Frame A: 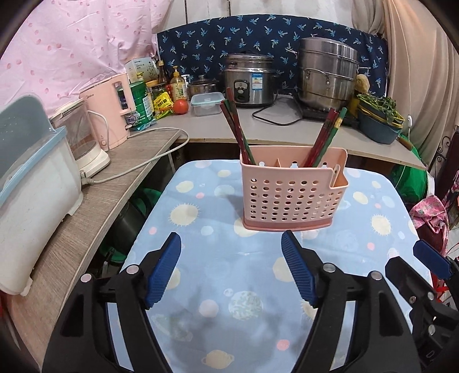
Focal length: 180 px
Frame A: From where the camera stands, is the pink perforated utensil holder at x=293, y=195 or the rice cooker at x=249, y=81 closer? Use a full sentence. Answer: Of the rice cooker at x=249, y=81 and the pink perforated utensil holder at x=293, y=195, the one nearer the lens is the pink perforated utensil holder.
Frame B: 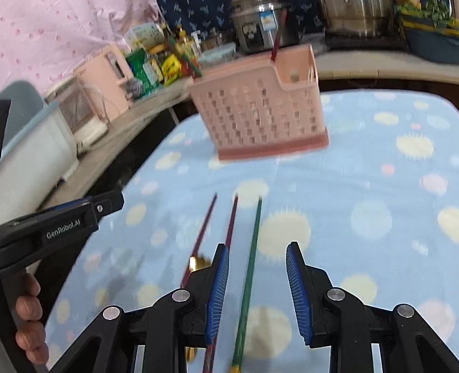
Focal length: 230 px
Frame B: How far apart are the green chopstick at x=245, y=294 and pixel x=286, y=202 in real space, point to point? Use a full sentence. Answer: The straight-line distance between the green chopstick at x=245, y=294 and pixel x=286, y=202 is 4.8 inches.
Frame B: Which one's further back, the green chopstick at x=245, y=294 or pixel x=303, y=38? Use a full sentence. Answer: From the camera's viewpoint, the farther of the green chopstick at x=245, y=294 and pixel x=303, y=38 is pixel x=303, y=38.
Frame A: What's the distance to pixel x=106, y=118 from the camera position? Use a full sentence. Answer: The depth of pixel x=106, y=118 is 17.5 inches.
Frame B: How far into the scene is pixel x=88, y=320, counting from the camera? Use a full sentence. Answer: From where the picture was taken, pixel x=88, y=320 is about 9.8 inches away.
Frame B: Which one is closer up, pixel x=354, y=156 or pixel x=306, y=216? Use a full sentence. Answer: Of the two, pixel x=354, y=156 and pixel x=306, y=216, the one nearest the camera is pixel x=306, y=216.
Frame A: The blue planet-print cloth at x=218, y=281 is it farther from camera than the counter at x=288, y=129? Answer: Nope
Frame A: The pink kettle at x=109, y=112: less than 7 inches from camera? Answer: Nope
